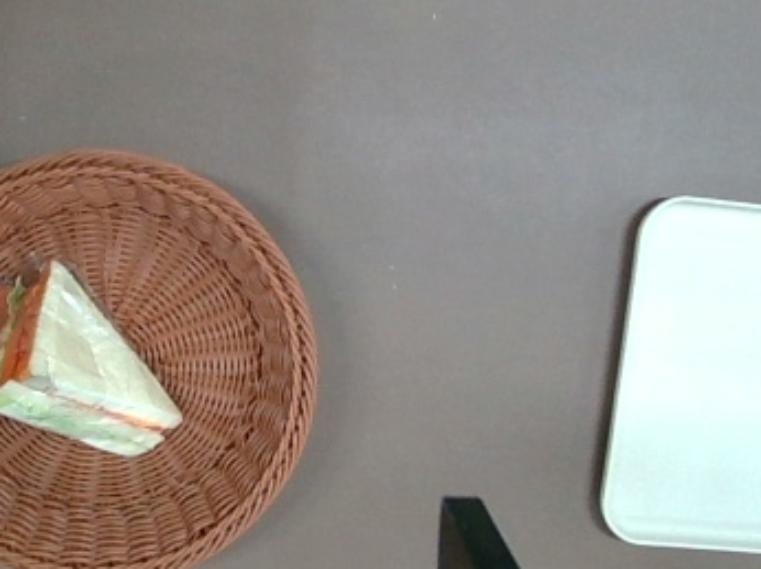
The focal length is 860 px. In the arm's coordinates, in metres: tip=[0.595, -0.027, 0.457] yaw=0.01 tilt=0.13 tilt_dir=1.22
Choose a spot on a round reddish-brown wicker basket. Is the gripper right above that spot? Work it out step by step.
Round reddish-brown wicker basket: pixel (196, 284)
Where the gripper would land: (209, 283)
Error right in the picture ≈ -0.008 m
Error up in the picture ≈ -0.001 m
Picture right, in the arm's axes = (cos(yaw), sin(yaw)) = (cos(0.01), sin(0.01)) = (1.000, 0.010)
Picture up, in the arm's axes = (-sin(yaw), cos(yaw)) = (-0.010, 1.000)
Move = error right × picture right + error up × picture up = -0.008 × (1.000, 0.010) + (-0.001) × (-0.010, 1.000) = (-0.008, -0.001) m
Goal = tip + move = (0.595, -0.027) + (-0.008, -0.001) = (0.587, -0.028) m
Distance to move = √((-0.008)² + (-0.001)²) = 0.008 m
Lined up (within 0.02 m)? 0.008 < 0.02, so yes
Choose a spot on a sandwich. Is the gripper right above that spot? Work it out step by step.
Sandwich: pixel (64, 376)
Where the gripper would land: (209, 283)
Error right in the picture ≈ -0.084 m
Error up in the picture ≈ -0.044 m
Picture right, in the arm's axes = (cos(yaw), sin(yaw)) = (cos(0.01), sin(0.01)) = (1.000, 0.010)
Picture up, in the arm's axes = (-sin(yaw), cos(yaw)) = (-0.010, 1.000)
Move = error right × picture right + error up × picture up = -0.084 × (1.000, 0.010) + (-0.044) × (-0.010, 1.000) = (-0.084, -0.045) m
Goal = tip + move = (0.595, -0.027) + (-0.084, -0.045) = (0.511, -0.072) m
Distance to move = √((-0.084)² + (-0.045)²) = 0.095 m
Lined up (within 0.02 m)? 0.095 ≥ 0.02, so no
